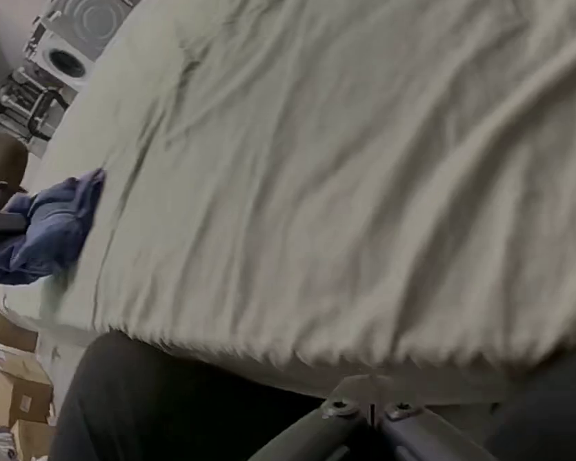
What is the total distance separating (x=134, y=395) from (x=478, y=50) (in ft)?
1.058

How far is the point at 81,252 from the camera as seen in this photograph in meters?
0.473

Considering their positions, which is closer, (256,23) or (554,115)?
(554,115)

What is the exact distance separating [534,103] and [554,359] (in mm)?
122

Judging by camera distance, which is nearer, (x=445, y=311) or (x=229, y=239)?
(x=445, y=311)

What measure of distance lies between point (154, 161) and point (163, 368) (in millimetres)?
227

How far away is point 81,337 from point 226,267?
0.932 ft

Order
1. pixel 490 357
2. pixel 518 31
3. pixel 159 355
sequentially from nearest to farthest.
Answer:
pixel 490 357
pixel 518 31
pixel 159 355

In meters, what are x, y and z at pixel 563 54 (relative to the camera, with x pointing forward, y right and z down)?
(0.154, 0.140, -0.094)

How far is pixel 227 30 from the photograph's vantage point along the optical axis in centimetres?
44.6

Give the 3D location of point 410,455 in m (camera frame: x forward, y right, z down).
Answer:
(0.071, 0.024, 0.048)

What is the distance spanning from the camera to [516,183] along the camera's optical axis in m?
0.153

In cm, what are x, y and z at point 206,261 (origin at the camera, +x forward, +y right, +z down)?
(27.7, -5.8, 2.2)

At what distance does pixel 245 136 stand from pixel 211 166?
0.132 ft

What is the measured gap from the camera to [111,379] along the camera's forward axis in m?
0.273

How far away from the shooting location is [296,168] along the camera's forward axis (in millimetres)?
252

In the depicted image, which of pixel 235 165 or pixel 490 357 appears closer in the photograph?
pixel 490 357

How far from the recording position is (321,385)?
0.724 feet

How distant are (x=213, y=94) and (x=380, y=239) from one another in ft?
0.884

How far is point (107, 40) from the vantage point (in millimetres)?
2458

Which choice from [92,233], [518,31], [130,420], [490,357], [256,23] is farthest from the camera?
[92,233]

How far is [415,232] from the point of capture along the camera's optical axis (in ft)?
0.586

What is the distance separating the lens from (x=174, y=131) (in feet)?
1.341
